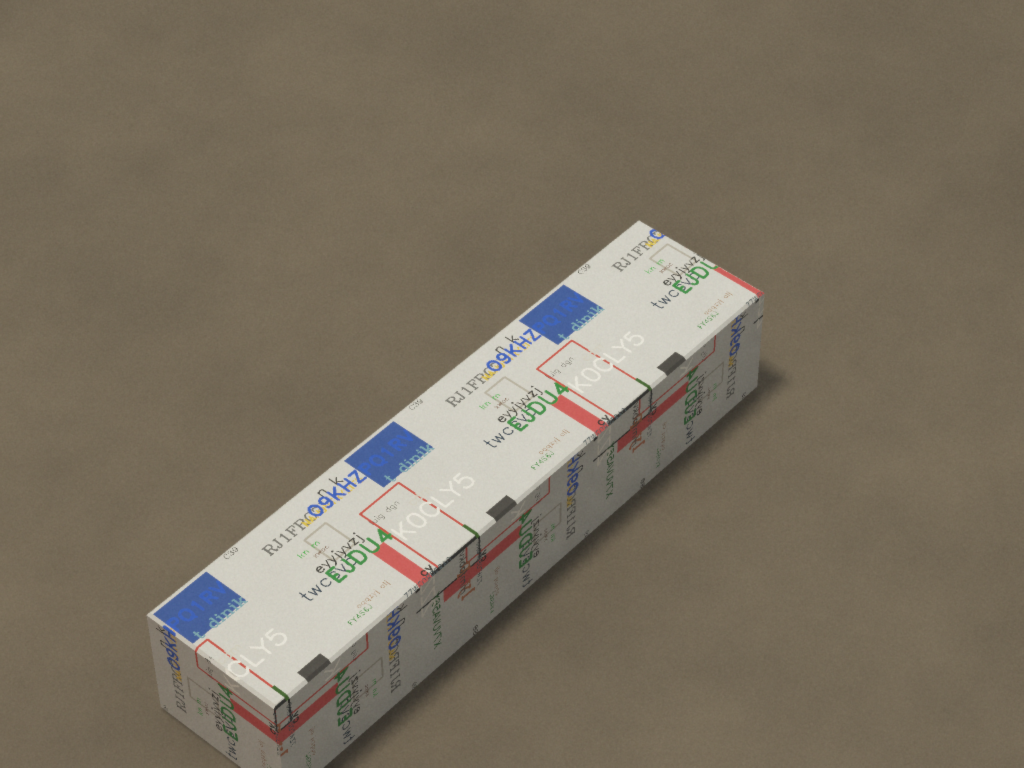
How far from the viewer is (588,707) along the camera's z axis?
71.4 cm

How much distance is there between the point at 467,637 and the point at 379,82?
0.740 feet

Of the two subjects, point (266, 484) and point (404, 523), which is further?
point (266, 484)

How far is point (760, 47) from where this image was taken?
0.895 meters

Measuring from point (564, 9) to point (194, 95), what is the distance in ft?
0.402

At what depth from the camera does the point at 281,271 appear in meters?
0.825

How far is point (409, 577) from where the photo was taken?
69.5cm

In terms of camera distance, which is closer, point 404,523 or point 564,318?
point 404,523

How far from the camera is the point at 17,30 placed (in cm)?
90.3

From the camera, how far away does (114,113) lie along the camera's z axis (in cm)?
87.5

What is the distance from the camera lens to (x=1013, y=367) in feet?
2.612

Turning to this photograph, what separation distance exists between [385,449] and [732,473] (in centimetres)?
10.3

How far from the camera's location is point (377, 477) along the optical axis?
2.355 ft

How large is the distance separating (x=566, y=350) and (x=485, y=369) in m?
0.022

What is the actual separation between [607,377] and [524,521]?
0.157 ft

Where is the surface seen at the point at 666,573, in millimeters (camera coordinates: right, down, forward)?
(41, 50, 745)

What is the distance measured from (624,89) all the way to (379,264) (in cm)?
10.7

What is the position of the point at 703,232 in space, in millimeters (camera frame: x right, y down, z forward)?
(56, -45, 836)

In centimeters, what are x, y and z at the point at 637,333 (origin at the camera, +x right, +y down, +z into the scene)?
(3.3, -1.3, 75.3)

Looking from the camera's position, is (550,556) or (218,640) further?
(550,556)

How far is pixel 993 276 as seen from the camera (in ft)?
2.697
